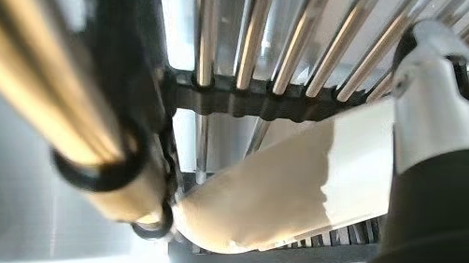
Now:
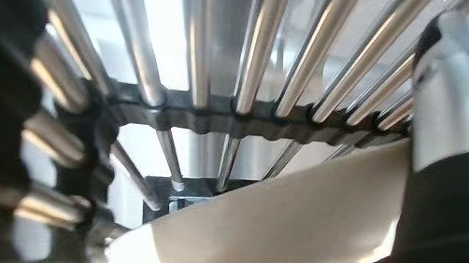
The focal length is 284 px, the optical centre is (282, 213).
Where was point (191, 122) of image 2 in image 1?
[196, 102]
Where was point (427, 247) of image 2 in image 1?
on the gripper
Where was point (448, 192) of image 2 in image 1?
on the gripper
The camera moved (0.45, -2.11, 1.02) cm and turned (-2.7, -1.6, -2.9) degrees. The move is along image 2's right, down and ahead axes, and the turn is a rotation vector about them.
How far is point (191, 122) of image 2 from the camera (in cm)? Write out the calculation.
Match in image 1: (196, 102)
Lens distortion: small
Without the rotation = (196, 102) rotated by (2.7, 1.6, 2.9) degrees = (209, 83)
Shift in y = 83 − 122 = -39 px
Pixels from centre = 83 − 213 = -130 px
Depth = (focal length × move down − pixels from centre × move ahead) ÷ shift = (284 × (-2.11) − (-130) × 1.02) ÷ (-39) = (-599.24 − (-132.6)) ÷ (-39) = -466.64 ÷ (-39) = 12.0 cm
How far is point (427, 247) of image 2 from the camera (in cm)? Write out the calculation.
Match in image 1: it moves with the camera, so can't triangulate
Depth by eye ≈ 4.9 cm
